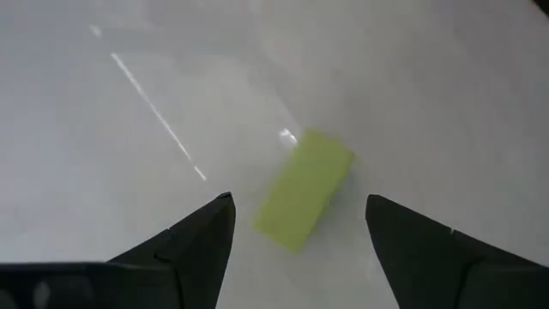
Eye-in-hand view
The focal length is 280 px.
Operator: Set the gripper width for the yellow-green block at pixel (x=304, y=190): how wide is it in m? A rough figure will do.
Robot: 0.03 meters
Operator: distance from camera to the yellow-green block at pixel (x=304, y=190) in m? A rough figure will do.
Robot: 0.15 meters
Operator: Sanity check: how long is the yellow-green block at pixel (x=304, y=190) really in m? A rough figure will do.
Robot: 0.06 meters
